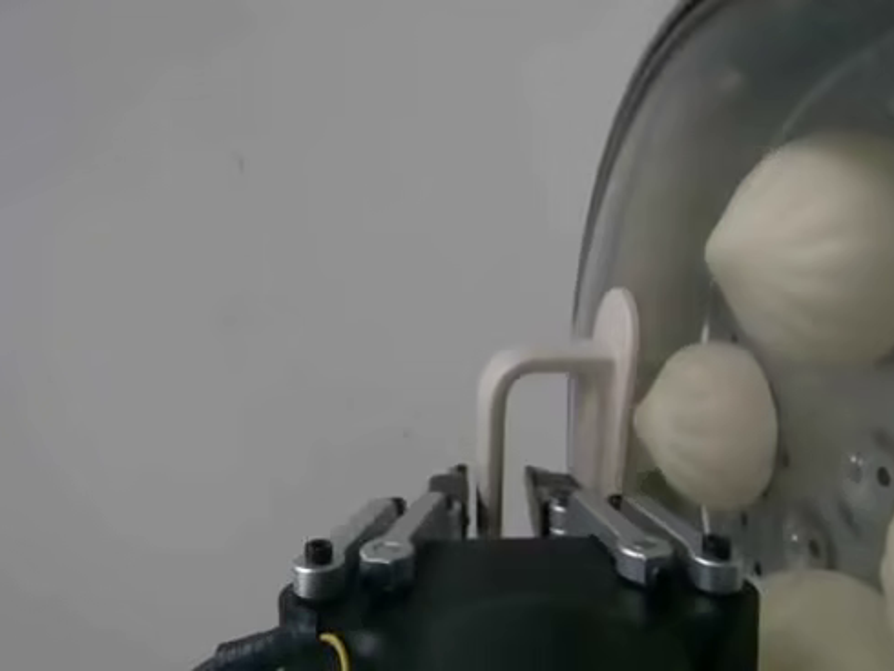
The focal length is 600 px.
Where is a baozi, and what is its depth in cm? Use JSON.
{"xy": [823, 241], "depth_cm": 18.4}
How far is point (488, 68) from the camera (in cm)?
49.8
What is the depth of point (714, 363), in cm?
27.9
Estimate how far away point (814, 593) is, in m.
0.20
